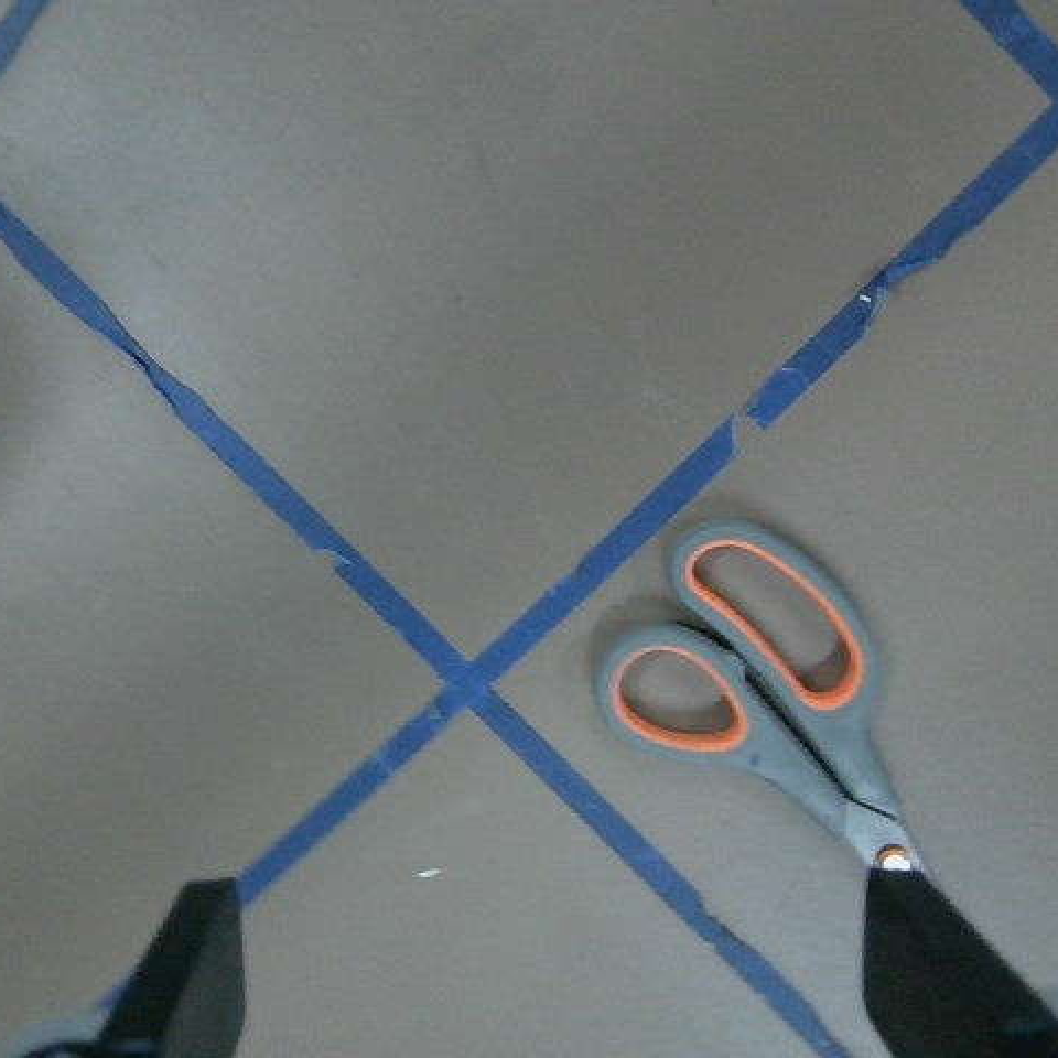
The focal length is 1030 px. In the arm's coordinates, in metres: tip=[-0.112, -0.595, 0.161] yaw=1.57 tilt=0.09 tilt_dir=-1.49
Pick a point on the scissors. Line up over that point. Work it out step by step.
Scissors: at (796, 732)
Going straight down, the gripper lands at: (556, 650)
Offset right in the picture: about 0.074 m
Offset up in the picture: about -0.026 m
Picture right, in the arm's axes = (cos(yaw), sin(yaw)) = (cos(1.57), sin(1.57)) = (0.001, 1.000)
Picture up, in the arm's axes = (-sin(yaw), cos(yaw)) = (-1.000, 0.001)
Move = offset right * picture right + offset up * picture up = 0.074 * (0.001, 1.000) + (-0.026) * (-1.000, 0.001) = (0.026, 0.074) m
New position = tip + move = (-0.112, -0.595) + (0.026, 0.074) = (-0.086, -0.521) m
Distance to move = sqrt(0.026^2 + 0.074^2) = 0.078 m
Lined up to begin with (within 0.02 m)? 0.078 >= 0.02, so no
